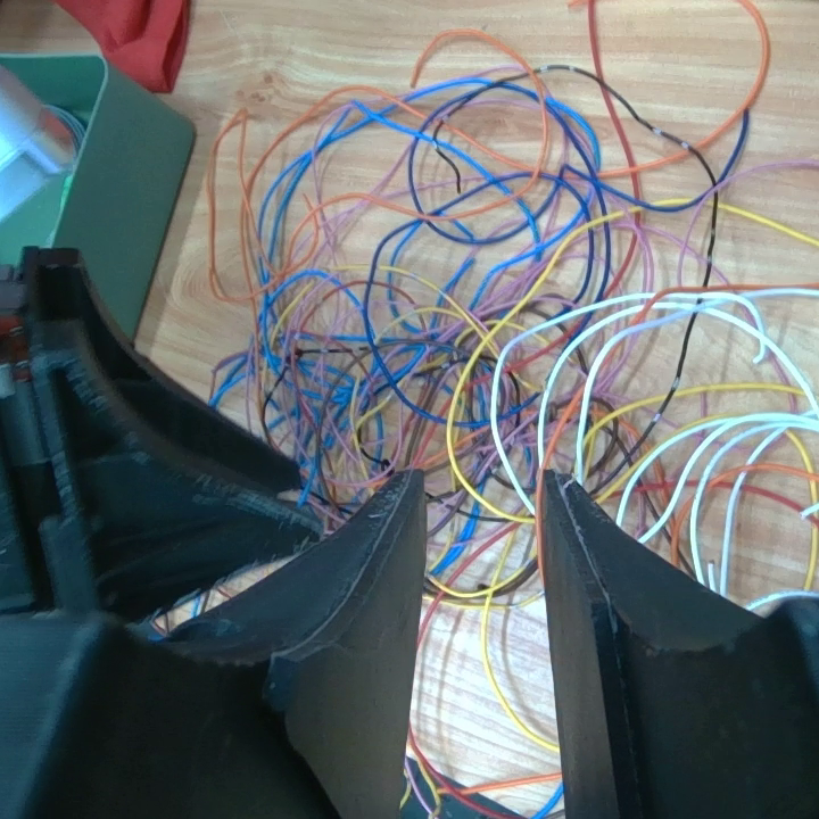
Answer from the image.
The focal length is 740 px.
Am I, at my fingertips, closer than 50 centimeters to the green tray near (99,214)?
Yep
